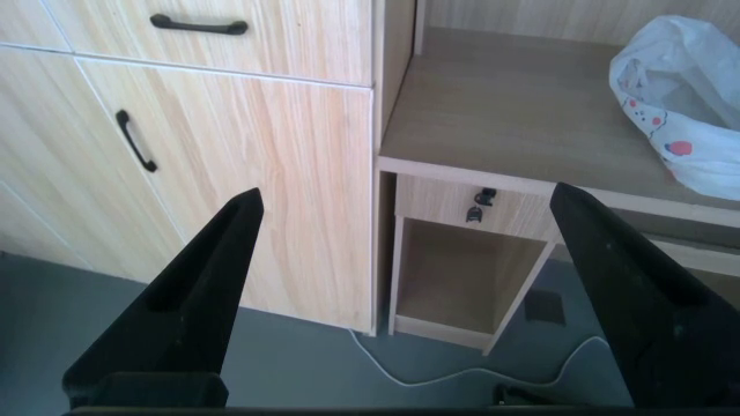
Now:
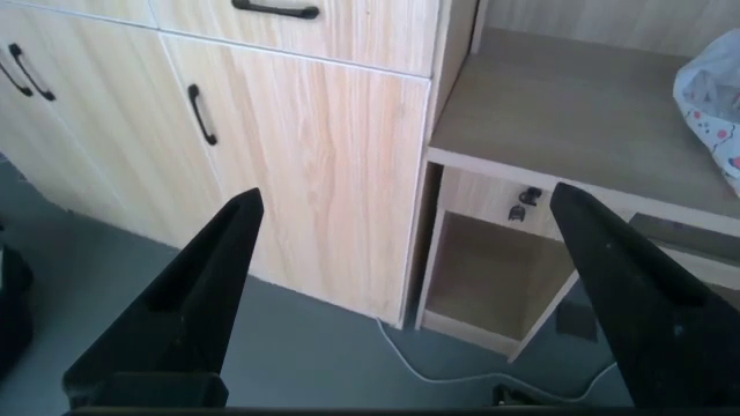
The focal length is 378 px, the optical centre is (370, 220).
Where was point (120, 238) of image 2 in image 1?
[66, 276]
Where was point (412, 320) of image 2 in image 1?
[384, 327]
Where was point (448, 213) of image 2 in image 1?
[407, 219]
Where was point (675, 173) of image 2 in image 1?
[619, 162]
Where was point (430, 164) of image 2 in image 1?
[383, 173]
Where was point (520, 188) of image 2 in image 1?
[475, 190]
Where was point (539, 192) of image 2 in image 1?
[493, 192]
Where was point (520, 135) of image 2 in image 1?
[470, 136]
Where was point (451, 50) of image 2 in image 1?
[391, 56]
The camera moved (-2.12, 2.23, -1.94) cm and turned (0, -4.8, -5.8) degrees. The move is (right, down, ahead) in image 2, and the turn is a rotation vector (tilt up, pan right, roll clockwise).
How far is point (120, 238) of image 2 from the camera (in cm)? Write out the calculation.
Match in image 1: (66, 276)
Lens distortion: small
Without the rotation = (66, 276) rotated by (0, 4.8, 5.8) degrees = (111, 245)
Shift in x = 111 - 120 = -9 px, too small to triangulate
Estimated depth ~ 130.9 cm
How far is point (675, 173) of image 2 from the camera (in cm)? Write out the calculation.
Match in image 1: (619, 162)
Lens distortion: small
Without the rotation = (619, 162) rotated by (0, 4.8, 5.8) degrees = (672, 187)
Shift in y = 187 - 173 = 14 px
Pixels from centre = 187 - 220 = -33 px
Depth = (focal length * move down - pixels from centre * move ahead) / shift = (378 * 2.23 - (-33) * (-1.94)) / 14 = (842.94 - 64.02) / 14 = 778.92 / 14 = 55.6 cm
